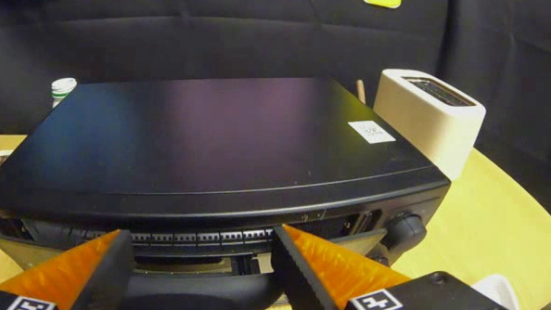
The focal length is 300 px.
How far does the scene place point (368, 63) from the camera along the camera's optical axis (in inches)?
31.46

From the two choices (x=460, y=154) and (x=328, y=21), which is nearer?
(x=460, y=154)

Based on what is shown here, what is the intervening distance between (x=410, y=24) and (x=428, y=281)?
3.023ft

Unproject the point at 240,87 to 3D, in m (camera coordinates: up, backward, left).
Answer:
(0.077, -0.298, 0.034)

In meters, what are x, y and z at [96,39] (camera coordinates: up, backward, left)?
(0.276, -0.515, 0.370)

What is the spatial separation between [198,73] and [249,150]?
0.511m

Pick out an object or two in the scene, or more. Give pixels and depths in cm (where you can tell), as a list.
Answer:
- toaster oven (209, 155): 19.4 cm
- small white-capped bottle (62, 90)

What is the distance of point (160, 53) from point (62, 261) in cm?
59.8

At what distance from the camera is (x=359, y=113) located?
10.58 inches

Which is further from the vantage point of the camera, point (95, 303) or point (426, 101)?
point (426, 101)

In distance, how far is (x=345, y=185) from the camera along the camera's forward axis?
7.22 inches

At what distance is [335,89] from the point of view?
12.44 inches

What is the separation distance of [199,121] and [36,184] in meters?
0.133

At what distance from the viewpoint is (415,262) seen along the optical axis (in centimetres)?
34.0

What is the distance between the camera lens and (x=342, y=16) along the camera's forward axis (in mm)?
688

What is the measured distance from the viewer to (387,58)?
0.815 metres

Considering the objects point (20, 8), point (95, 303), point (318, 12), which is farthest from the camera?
point (318, 12)

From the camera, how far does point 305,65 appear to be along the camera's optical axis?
0.731 meters
